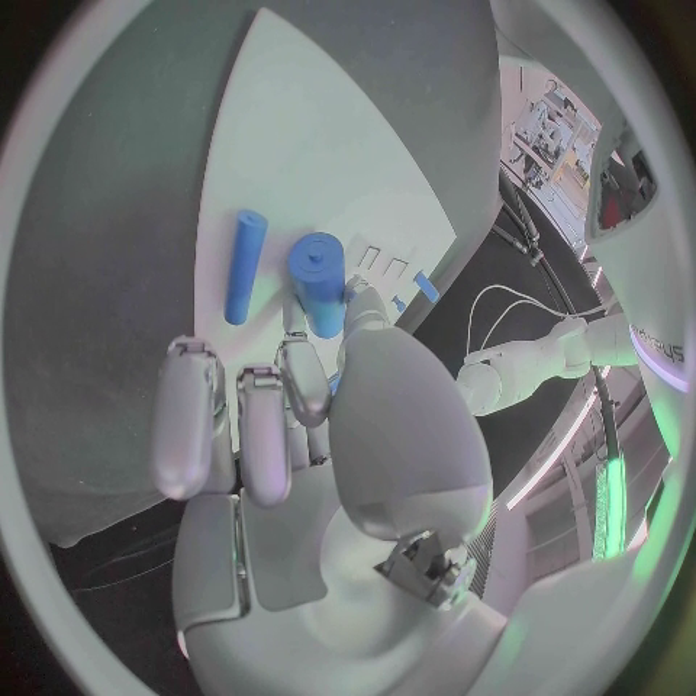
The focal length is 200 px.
Based on this photo, what's the distance between the spot at (308, 234) and the thinner blue rod near (244, 264) in centimetres?
Close to 4.8 centimeters.
Tell me how far into the scene the thinner blue rod near (244, 264) sits, measured from the camera. I need it in centimetres.
Close to 8.1 centimeters.
Work out how far the spot at (189, 289) is from the spot at (506, 425). I need it in centimetres.
The distance is about 129.2 centimeters.
Could you estimate how far the spot at (364, 200) is from the camera in centimetres?
The depth is 12.3 centimeters.
